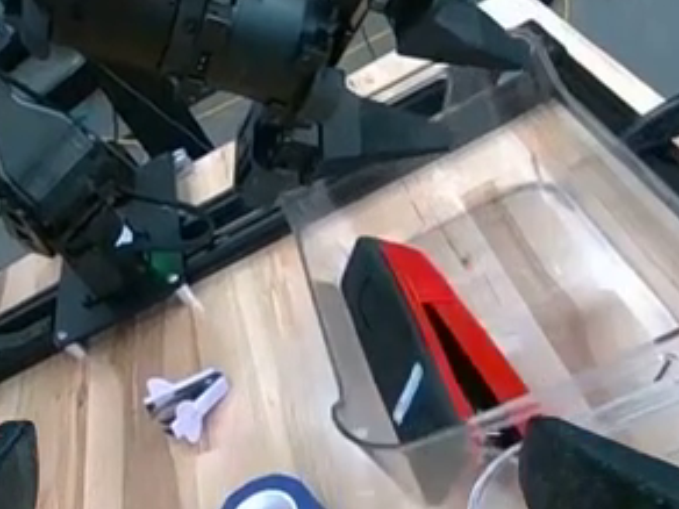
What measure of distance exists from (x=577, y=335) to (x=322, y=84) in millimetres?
204

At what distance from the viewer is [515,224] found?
1.681 ft

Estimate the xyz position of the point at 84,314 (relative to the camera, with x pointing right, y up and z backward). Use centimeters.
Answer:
(-21.4, -5.0, -60.5)

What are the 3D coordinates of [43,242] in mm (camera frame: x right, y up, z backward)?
(-220, 10, -533)

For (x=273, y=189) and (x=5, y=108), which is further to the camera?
(x=5, y=108)

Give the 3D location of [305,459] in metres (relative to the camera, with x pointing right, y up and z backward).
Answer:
(-0.021, -0.121, -0.438)

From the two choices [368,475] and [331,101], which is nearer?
[331,101]

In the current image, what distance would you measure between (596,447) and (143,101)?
104.1cm

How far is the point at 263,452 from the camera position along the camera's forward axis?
0.454 m

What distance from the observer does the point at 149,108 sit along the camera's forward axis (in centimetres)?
106.2

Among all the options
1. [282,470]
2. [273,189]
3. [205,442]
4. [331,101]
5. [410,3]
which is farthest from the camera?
[205,442]

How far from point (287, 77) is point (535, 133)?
0.967 ft

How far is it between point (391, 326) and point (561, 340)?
3.84 inches

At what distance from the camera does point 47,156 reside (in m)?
0.511

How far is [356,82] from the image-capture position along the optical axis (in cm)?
71.5

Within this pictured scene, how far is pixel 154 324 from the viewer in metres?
0.597

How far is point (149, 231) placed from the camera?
63.7 centimetres

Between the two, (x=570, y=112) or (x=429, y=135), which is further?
(x=570, y=112)

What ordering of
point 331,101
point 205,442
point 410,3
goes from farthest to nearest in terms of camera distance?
point 205,442, point 331,101, point 410,3

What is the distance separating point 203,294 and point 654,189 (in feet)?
1.061

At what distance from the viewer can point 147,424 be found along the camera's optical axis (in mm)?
516

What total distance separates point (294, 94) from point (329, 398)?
0.210 metres

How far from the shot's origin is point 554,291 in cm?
45.7
